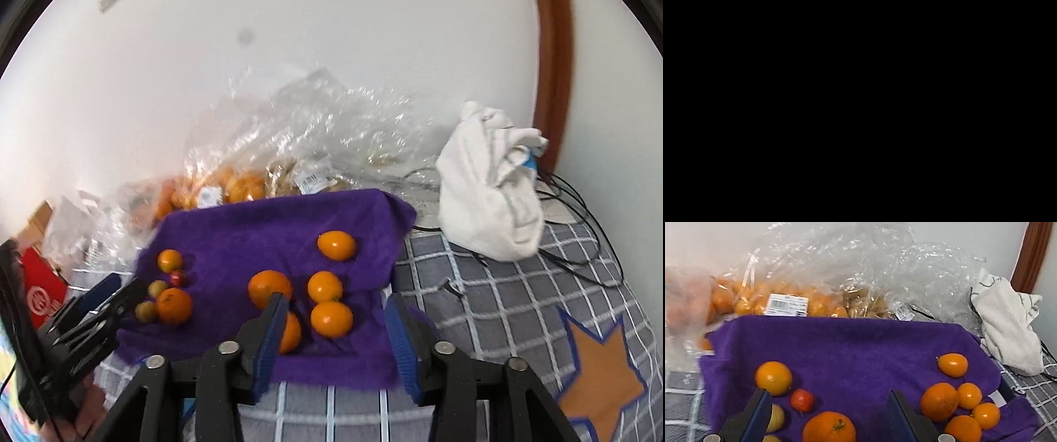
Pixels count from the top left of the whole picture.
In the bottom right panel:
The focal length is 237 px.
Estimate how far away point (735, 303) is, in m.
0.331
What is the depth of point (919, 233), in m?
0.418
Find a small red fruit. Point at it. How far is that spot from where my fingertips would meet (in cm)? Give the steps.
Where the fingertips would meet: pixel (828, 394), depth ≈ 13.1 cm
Small red fruit: pixel (802, 400), depth ≈ 20.6 cm
Ahead = object depth − fingertip depth = 20.6 − 13.1 = 7.5 cm
Right of the fingertips ≈ -2.3 cm
Down from the fingertips ≈ 2.6 cm
Total distance = √(ahead² + right² + down²) = √(7.5² + (-2.3)² + 2.6²) = 8.3 cm
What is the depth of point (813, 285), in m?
0.360
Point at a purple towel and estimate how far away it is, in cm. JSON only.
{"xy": [864, 343], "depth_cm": 30.6}
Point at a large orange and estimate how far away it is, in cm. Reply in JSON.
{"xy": [829, 436], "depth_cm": 16.3}
